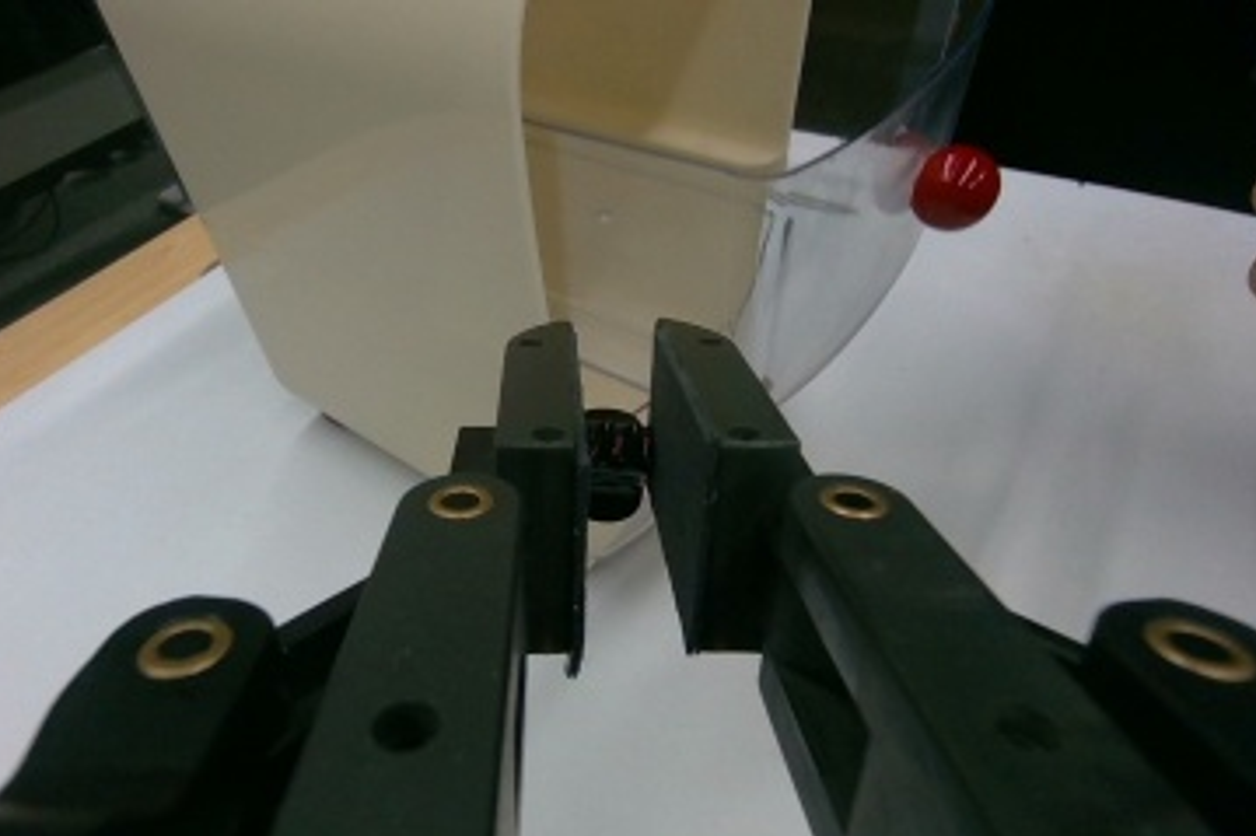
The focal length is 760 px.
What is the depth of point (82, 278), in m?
1.710
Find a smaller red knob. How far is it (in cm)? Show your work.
Position in the image: (960, 183)
Endpoints: (938, 226), (977, 148)
Size in pixels = sqrt((977 - 938)^2 + (226 - 148)^2) = 87 px
Actual size: about 1.7 cm
Distance from the camera = focal length * actual size / size in pixels = 760 * 1.7 / 87 = 14.9 cm
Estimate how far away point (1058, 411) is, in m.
0.290
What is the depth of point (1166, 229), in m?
0.359
